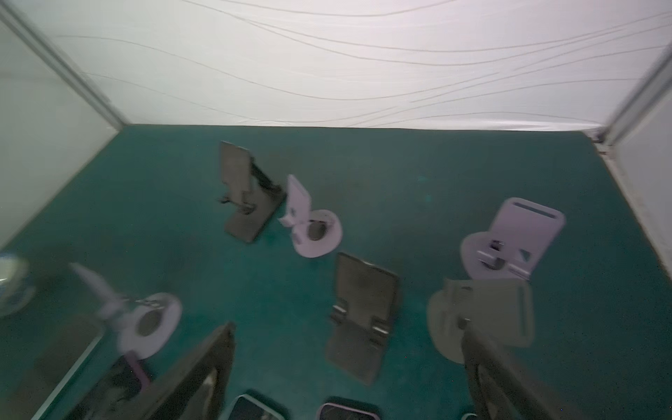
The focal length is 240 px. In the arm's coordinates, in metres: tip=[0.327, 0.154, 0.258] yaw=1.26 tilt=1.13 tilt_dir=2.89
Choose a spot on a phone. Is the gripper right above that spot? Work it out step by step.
Phone: at (243, 406)
Going straight down, the gripper lands at: (372, 375)
Offset right in the image: about -0.152 m
Offset up in the image: about -0.026 m
Image right, in the arm's axes = (cos(yaw), sin(yaw)) = (cos(1.26), sin(1.26)) = (0.306, 0.952)
Image up, in the arm's axes = (-sin(yaw), cos(yaw)) = (-0.952, 0.306)
Move = offset right * image right + offset up * image up = -0.152 * (0.306, 0.952) + (-0.026) * (-0.952, 0.306) = (-0.022, -0.153) m
New position = tip + move = (0.327, 0.154) + (-0.022, -0.153) = (0.305, 0.001) m
Distance to move = sqrt((-0.022)^2 + (-0.153)^2) = 0.155 m
Lined up (within 0.02 m)? 0.155 >= 0.02, so no
